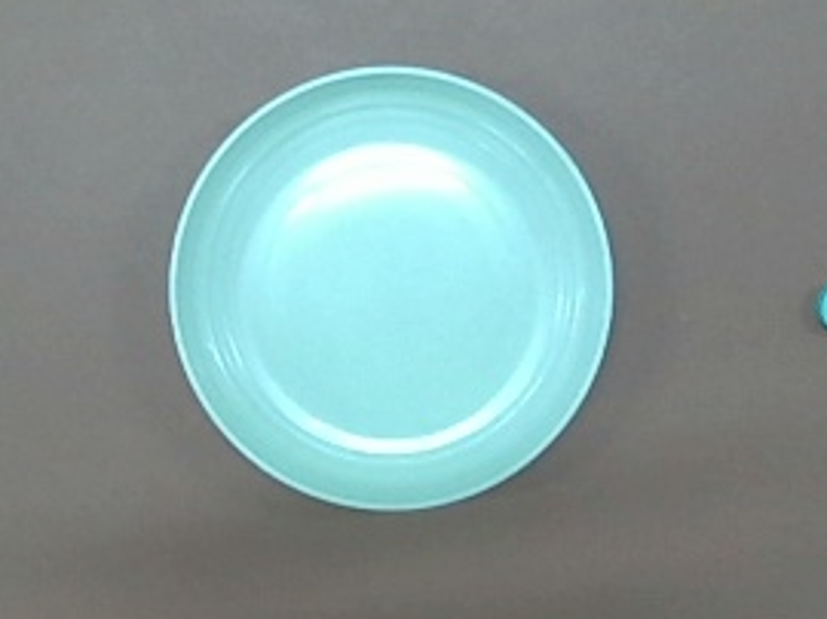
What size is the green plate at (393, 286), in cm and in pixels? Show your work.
True size: about 19.6 cm
Edges: (235, 444), (547, 132)
Apparent size = sqrt((547 - 235)^2 + (444 - 132)^2) = 441 px
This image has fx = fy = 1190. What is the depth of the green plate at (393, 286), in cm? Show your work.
Distance from the camera = focal length * true size / apparent size = 1190 * 19.6 / 441 = 52.9 cm
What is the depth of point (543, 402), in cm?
54.5
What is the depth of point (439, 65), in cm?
54.0
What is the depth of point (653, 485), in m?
0.57
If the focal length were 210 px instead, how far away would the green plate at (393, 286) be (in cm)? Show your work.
Distance from the camera = focal length * true size / apparent size = 210 * 19.6 / 441 = 9.3 cm
